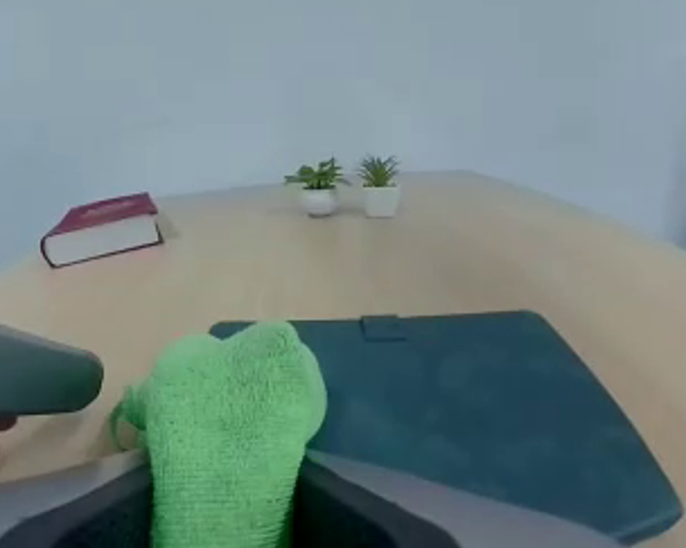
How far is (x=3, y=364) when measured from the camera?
69mm

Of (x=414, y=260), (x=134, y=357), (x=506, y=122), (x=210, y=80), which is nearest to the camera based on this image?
(x=134, y=357)

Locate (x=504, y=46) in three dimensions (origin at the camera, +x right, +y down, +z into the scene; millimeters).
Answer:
(510, -652, 921)

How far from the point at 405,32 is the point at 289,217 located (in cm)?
71.0

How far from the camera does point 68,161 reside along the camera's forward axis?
84.5 centimetres

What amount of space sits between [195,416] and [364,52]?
3.391ft

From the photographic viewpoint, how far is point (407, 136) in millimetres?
975

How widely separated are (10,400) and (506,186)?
868 millimetres

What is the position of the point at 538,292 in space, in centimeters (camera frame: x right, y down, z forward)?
(17.2, 1.5, 30.1)

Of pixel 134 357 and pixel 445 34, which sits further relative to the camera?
pixel 445 34

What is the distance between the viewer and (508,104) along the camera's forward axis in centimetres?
98.3

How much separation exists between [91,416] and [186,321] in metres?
0.114

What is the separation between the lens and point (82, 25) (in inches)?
27.80

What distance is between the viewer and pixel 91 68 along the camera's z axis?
0.761m

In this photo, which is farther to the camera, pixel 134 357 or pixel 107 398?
pixel 134 357

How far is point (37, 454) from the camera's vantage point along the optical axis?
11.8 centimetres

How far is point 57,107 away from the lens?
77.8cm

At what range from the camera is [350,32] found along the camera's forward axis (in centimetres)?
85.6

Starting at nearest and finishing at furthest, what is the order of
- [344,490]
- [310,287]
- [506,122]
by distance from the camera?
[344,490] < [310,287] < [506,122]

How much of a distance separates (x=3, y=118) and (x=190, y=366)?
141.3cm

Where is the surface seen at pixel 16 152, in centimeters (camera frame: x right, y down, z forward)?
(-109.6, -45.5, 79.6)

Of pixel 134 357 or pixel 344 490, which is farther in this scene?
pixel 134 357
